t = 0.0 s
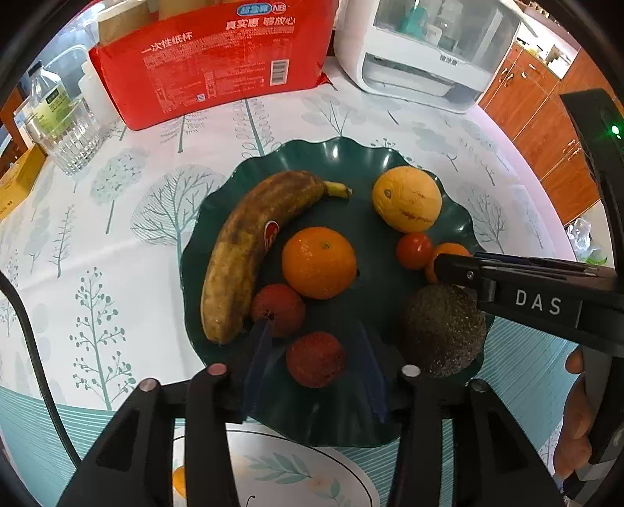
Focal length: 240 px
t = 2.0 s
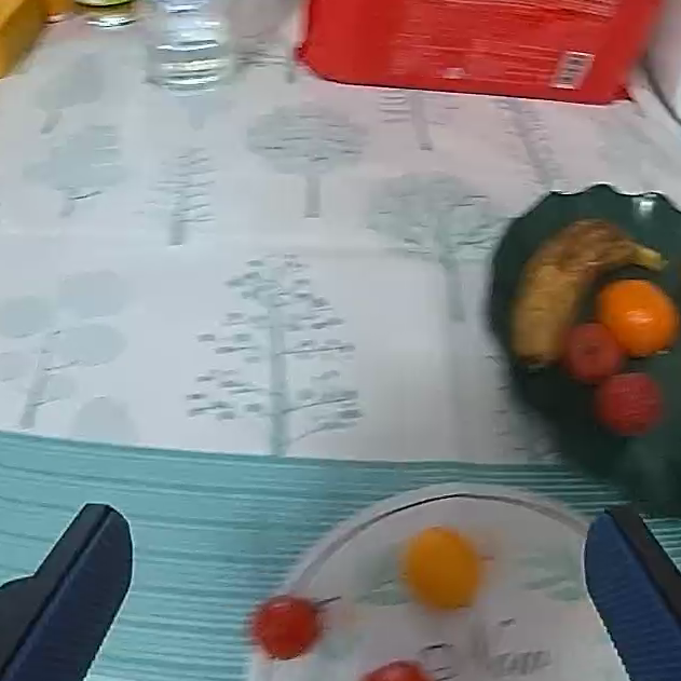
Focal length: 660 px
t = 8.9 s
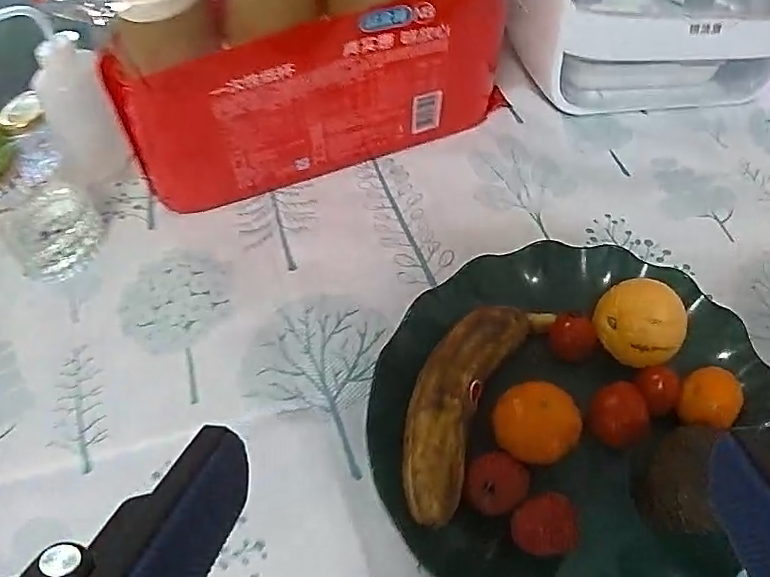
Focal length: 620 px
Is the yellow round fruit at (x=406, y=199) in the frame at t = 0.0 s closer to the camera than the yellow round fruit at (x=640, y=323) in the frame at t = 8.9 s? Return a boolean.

True

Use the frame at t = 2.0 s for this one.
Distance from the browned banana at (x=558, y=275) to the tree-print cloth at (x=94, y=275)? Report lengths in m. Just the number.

0.26

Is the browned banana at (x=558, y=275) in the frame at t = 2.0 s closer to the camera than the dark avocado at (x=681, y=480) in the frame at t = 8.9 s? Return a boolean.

False

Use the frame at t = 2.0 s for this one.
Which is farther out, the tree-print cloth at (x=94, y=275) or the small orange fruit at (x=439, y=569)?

tree-print cloth

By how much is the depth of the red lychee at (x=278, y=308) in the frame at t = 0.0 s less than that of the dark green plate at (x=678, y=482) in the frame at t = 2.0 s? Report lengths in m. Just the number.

0.18

